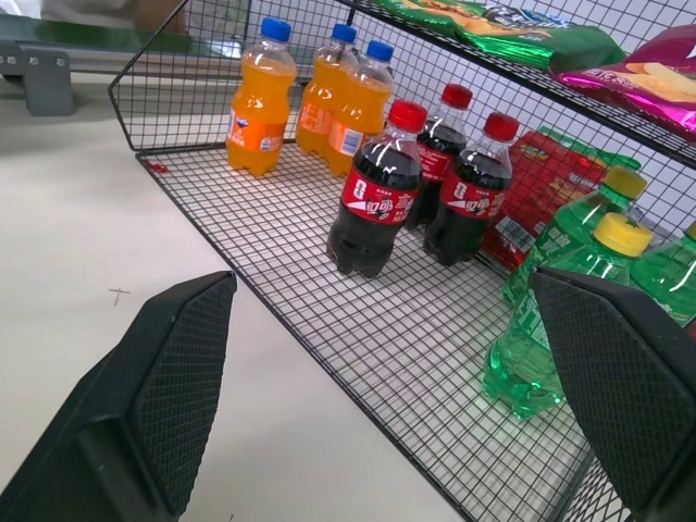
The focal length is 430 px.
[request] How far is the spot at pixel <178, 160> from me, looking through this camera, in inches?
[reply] 18.8in
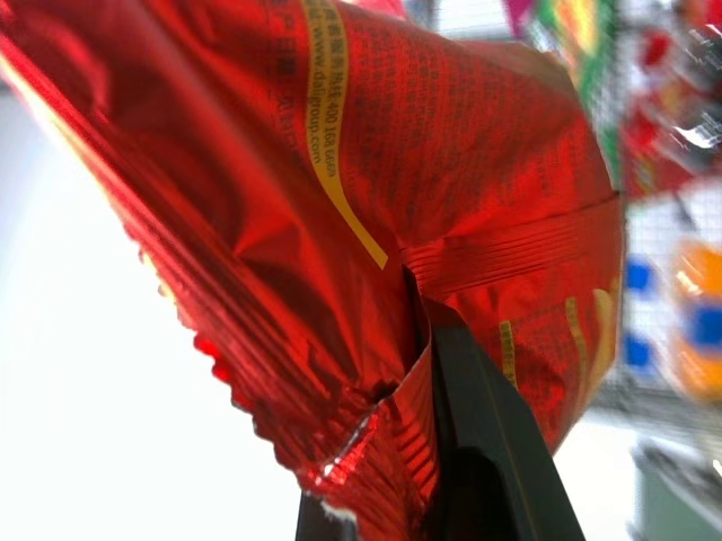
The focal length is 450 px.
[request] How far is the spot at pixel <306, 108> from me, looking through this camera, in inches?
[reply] 2.8in
